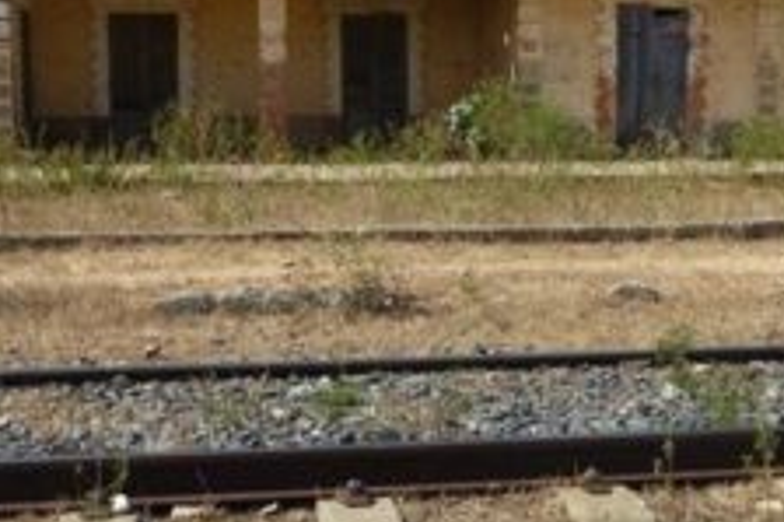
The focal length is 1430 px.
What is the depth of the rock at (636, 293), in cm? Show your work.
Opposite edges: (608, 293), (663, 295)
True size ≈ 36.2 cm
Size in the image = sqrt((663 - 608)^2 + (295 - 293)^2) = 55 px
Distance from the camera = focal length * true size / size in the image = 1430 * 36.2 / 55 = 941.2 cm
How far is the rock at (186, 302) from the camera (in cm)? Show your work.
Opposite edges: (156, 305), (218, 303)
True size ≈ 39.8 cm
Size in the image = sqrt((218 - 156)^2 + (305 - 303)^2) = 62 px
Distance from the camera = focal length * true size / size in the image = 1430 * 39.8 / 62 = 918.0 cm
